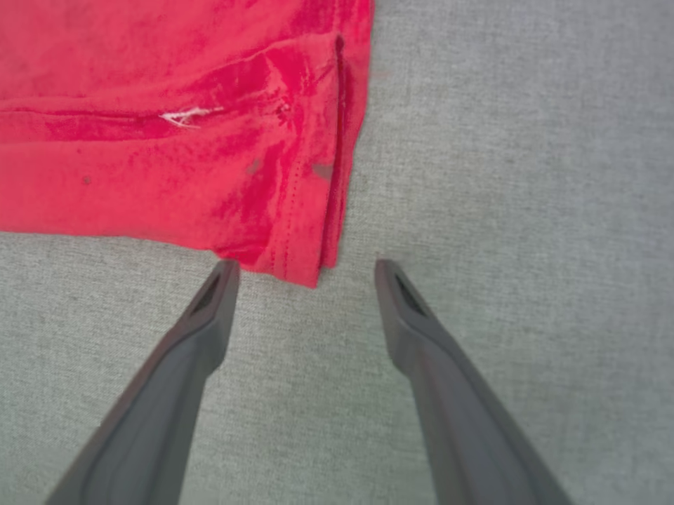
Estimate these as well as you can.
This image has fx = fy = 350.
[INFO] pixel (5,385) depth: 14.8 cm.
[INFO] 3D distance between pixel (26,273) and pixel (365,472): 18.0 cm.
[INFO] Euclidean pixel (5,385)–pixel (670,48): 35.1 cm.
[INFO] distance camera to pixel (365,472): 14.6 cm.
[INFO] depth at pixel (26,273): 14.7 cm.
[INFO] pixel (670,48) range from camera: 16.1 cm.
